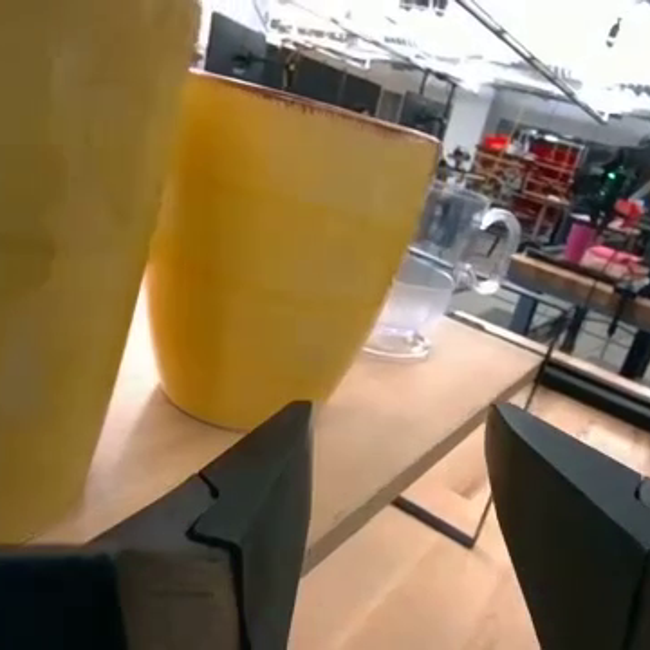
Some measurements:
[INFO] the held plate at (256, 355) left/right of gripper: can't see any held plate
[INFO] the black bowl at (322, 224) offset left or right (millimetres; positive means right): black bowl not visible
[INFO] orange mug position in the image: (282, 255)
